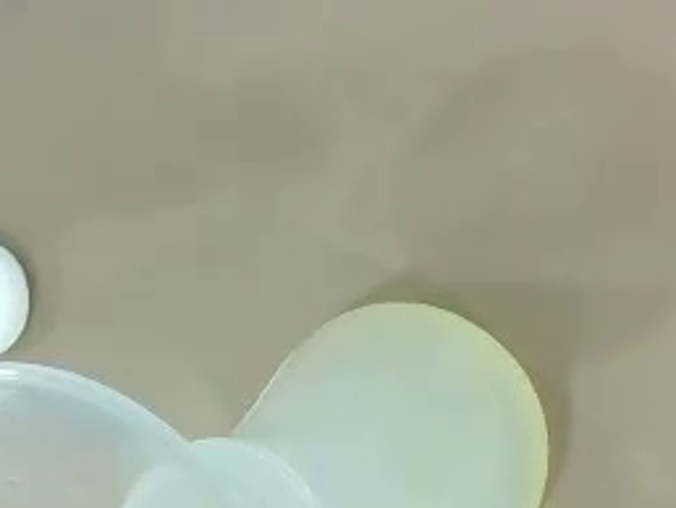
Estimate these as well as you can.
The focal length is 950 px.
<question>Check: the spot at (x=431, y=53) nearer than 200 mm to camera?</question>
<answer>No</answer>
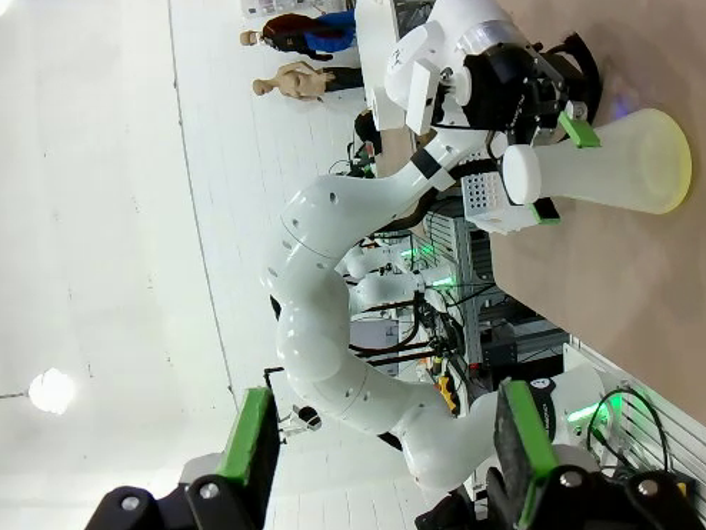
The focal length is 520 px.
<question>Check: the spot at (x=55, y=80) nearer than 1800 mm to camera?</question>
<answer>No</answer>
